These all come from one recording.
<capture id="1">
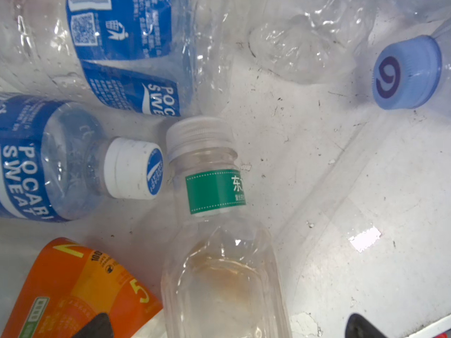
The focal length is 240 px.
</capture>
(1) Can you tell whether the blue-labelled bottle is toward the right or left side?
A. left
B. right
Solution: A
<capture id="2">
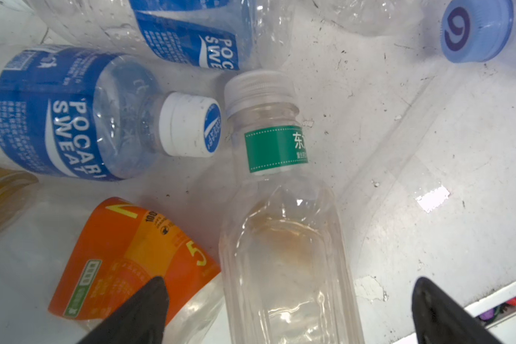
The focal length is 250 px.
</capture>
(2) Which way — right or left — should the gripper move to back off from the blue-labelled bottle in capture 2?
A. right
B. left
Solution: A
